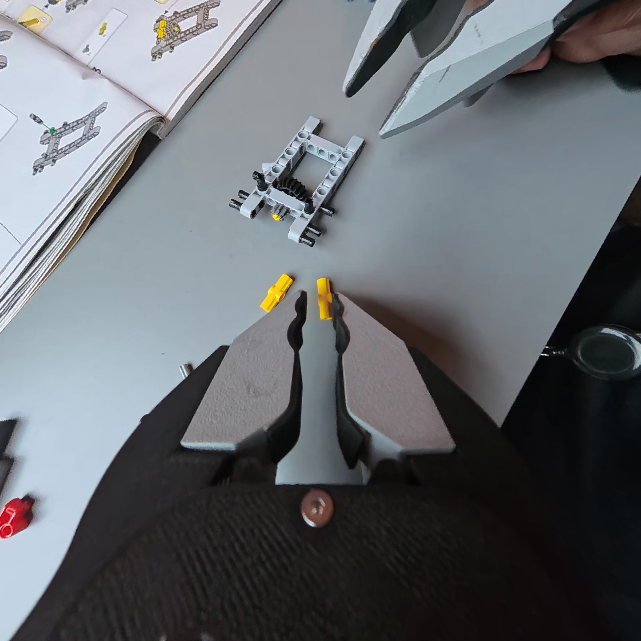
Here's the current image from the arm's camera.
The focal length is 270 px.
Tell me the distance between the camera and the spot at pixel (255, 192). Give it in m.
0.16 m
Does the spot at pixel (196, 118) sit beyond the 0.08 m mark from the camera? (Y/N)
Y
How far back from the lens is the spot at pixel (445, 255) in m?
0.17 m
Which is at a greater distance from the camera, the spot at pixel (328, 527) or the spot at pixel (455, 222)?
The spot at pixel (455, 222)
